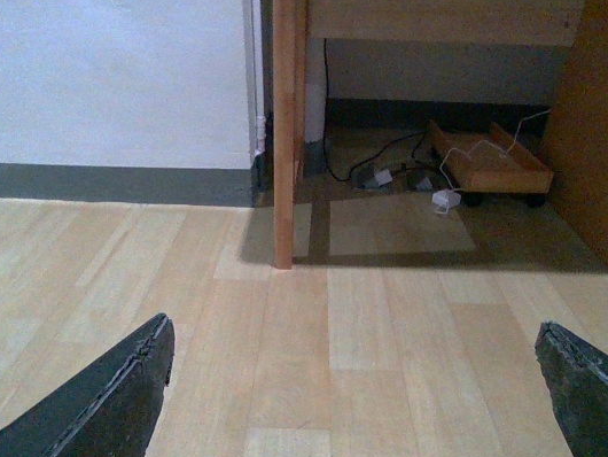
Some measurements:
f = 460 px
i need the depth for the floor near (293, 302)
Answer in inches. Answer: 36.0 in.
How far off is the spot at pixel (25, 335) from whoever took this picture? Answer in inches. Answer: 32.5 in.
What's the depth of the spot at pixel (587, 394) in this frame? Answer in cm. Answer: 8.2 cm.
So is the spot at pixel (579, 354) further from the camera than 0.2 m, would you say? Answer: No.
